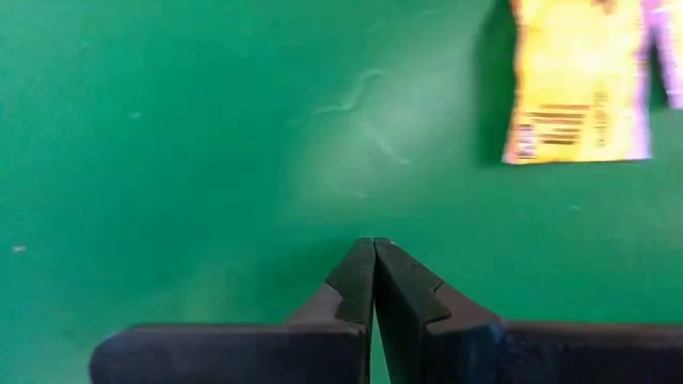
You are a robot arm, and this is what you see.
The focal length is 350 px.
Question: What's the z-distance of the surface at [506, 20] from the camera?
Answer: Roughly 13.1 centimeters from the viewpoint.

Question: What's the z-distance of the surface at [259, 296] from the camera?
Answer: Roughly 11.3 centimeters from the viewpoint.

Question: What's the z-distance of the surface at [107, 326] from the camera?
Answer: Roughly 10.2 centimeters from the viewpoint.

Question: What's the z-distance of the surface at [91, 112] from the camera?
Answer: Roughly 9.9 centimeters from the viewpoint.

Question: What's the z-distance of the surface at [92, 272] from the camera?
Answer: Roughly 10.1 centimeters from the viewpoint.

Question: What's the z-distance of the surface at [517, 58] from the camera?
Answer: Roughly 13.2 centimeters from the viewpoint.

